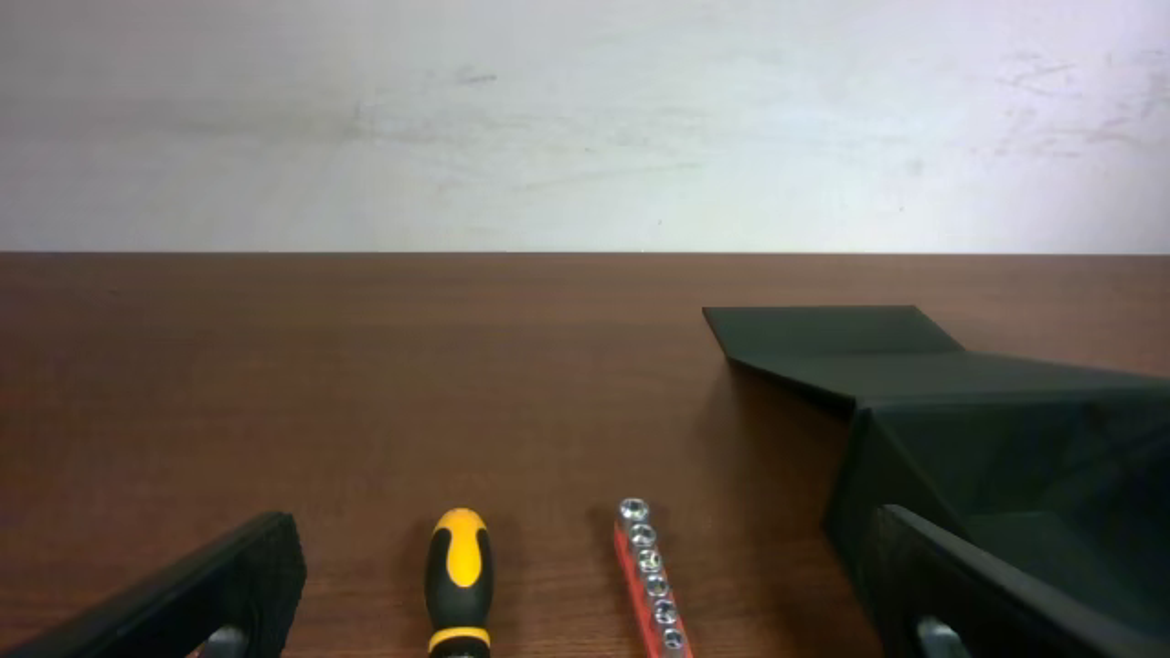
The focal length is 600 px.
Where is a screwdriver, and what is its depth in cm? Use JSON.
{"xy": [457, 585], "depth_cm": 24.6}
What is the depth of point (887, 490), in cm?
27.2
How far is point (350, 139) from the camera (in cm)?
54.3
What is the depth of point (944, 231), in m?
0.656
